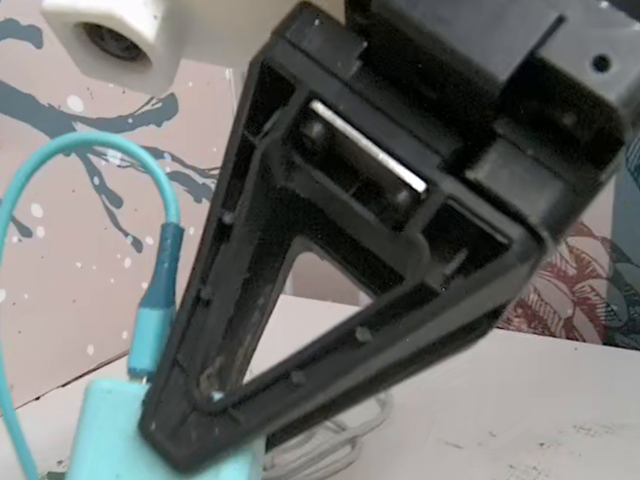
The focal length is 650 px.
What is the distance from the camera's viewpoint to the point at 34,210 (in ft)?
2.13

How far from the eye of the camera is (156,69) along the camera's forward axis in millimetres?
183

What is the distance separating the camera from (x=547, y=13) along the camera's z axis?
0.12 metres

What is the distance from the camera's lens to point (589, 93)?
0.364 ft

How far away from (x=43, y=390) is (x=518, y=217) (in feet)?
2.11

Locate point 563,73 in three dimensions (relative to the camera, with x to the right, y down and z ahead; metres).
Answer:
(0.037, -0.023, 0.112)

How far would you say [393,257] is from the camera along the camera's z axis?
0.440 ft

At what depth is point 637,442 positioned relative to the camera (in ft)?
1.55

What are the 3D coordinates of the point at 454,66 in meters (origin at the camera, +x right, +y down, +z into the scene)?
(0.021, -0.025, 0.116)

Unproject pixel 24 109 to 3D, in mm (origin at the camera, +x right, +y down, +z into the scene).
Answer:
(-293, -117, 638)

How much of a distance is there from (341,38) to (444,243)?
42mm

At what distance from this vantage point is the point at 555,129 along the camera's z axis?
0.406ft

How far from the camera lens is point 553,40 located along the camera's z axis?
0.11m

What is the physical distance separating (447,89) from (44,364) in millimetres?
634

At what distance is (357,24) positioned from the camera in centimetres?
14.0
